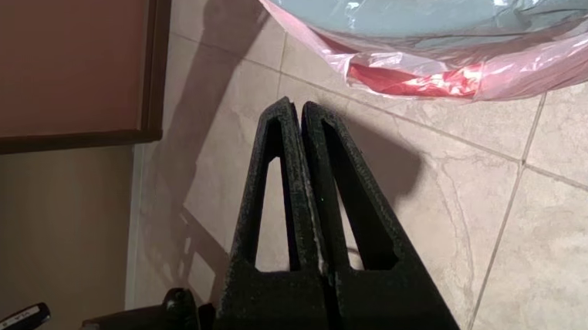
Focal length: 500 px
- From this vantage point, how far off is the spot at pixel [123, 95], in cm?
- 83.6 centimeters
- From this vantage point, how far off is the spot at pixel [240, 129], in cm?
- 68.0 centimeters
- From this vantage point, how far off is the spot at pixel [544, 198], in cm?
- 38.2 centimeters
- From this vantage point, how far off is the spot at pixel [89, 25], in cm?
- 76.7 centimeters
